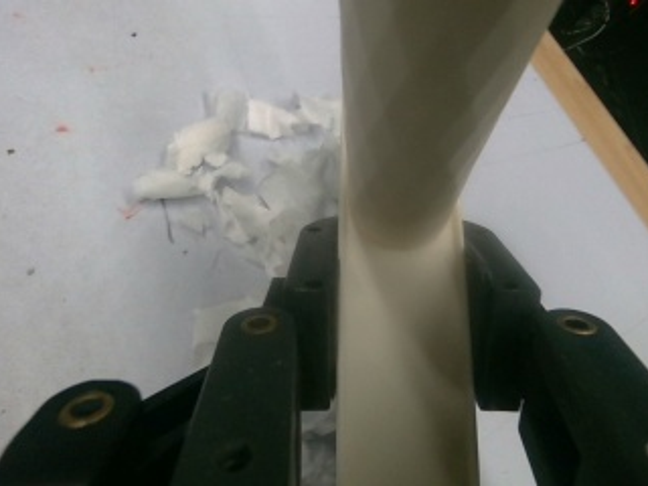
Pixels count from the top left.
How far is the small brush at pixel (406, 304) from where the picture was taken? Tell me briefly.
Maybe 3.4 in.
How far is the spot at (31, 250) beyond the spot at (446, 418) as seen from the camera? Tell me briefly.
3.2 in farther.
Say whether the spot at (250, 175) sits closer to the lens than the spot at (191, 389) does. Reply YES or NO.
NO
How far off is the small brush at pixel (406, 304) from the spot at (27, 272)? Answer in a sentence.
They're about 5.1 in apart.
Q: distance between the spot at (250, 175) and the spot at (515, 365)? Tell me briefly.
Best guess: 5.8 in.
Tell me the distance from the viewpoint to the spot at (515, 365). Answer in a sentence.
The camera is 3.0 in from the spot at (515, 365).
